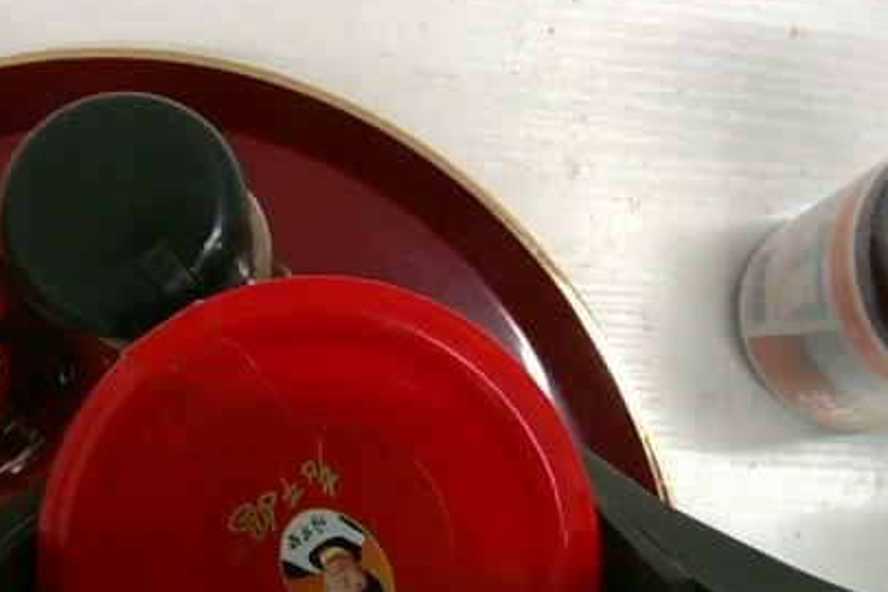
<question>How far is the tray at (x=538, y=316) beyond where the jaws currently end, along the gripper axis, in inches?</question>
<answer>Approx. 2.8 in.</answer>
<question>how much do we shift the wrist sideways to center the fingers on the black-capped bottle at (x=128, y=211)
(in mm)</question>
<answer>32 mm left.</answer>
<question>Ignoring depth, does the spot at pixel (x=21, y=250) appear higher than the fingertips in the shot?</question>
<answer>Yes.</answer>
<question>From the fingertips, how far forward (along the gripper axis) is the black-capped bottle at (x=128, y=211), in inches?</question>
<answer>0.9 in forward.</answer>
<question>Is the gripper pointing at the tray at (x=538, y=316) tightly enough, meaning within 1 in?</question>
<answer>no</answer>
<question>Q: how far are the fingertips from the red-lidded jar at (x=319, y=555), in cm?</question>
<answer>5.3 cm.</answer>
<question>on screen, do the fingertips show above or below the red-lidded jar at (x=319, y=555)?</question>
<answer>Above.</answer>
